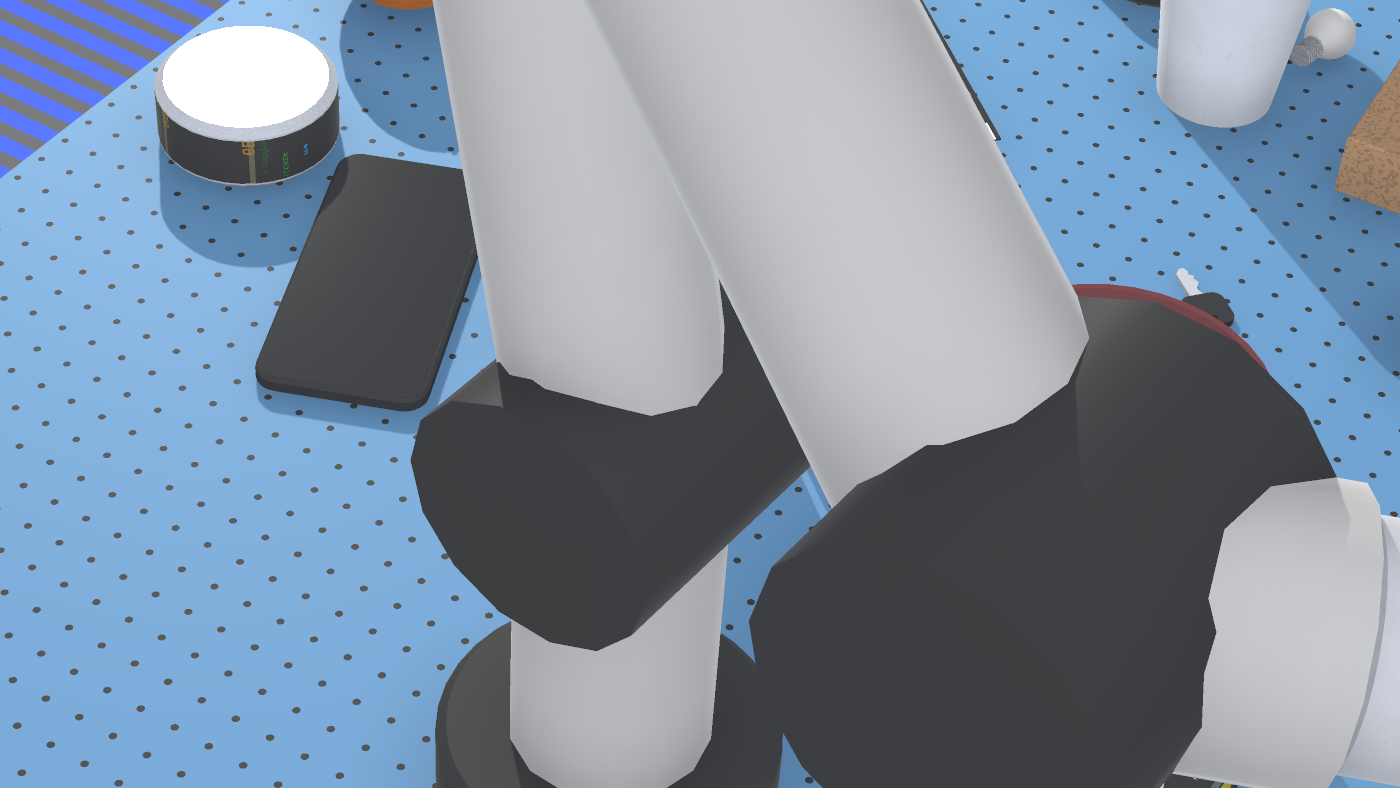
Is the can at (x=247, y=105) further back in the scene than the surface at (x=618, y=540)?
yes
Who's closer to the camera, the surface at (x=567, y=367) or the bulb at (x=1325, y=37)?
the surface at (x=567, y=367)
Determine whether the surface at (x=1042, y=390) or the phone at (x=374, y=287) is closer to the camera.
the surface at (x=1042, y=390)
Give the depth of the surface at (x=459, y=278) relative to the camera.
about 137 cm
How much depth separates the surface at (x=682, y=616) from the surface at (x=984, y=105)?
about 43 cm
What distance is the surface at (x=1206, y=296) from the camera at?
about 140 cm
Give an estimate of the distance between the phone at (x=374, y=287) and the can at (x=247, y=105).
about 12 cm
